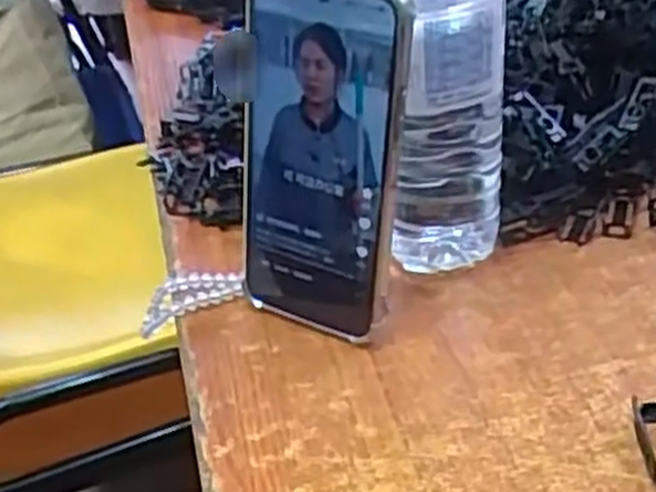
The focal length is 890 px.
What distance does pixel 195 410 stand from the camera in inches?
16.61

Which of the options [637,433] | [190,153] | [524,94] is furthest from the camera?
[190,153]

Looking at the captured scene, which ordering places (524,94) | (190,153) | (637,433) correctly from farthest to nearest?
(190,153), (524,94), (637,433)

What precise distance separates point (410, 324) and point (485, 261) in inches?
2.45

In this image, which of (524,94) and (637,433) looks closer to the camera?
(637,433)

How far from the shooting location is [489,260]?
48.7 centimetres

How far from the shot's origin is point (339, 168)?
41.7 cm

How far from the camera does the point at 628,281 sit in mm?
463

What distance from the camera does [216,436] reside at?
40.6 centimetres

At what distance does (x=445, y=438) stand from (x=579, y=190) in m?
0.186

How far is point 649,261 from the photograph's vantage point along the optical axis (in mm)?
474

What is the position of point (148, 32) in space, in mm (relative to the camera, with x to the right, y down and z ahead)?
(-139, -166, 735)

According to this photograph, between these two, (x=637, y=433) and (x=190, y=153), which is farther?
(x=190, y=153)

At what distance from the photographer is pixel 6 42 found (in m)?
1.143

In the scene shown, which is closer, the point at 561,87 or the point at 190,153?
the point at 561,87

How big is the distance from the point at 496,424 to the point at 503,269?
11.3 cm

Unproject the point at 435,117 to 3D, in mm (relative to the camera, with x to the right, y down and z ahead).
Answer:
(52, -60, 426)

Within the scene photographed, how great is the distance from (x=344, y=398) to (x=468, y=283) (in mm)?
105

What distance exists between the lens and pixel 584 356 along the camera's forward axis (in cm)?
42.4

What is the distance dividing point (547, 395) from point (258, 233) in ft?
0.545

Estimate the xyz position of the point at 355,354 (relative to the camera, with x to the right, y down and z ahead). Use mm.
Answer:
(15, 55, 442)

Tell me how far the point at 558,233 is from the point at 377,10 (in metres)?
0.183

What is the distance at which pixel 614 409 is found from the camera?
0.394 metres
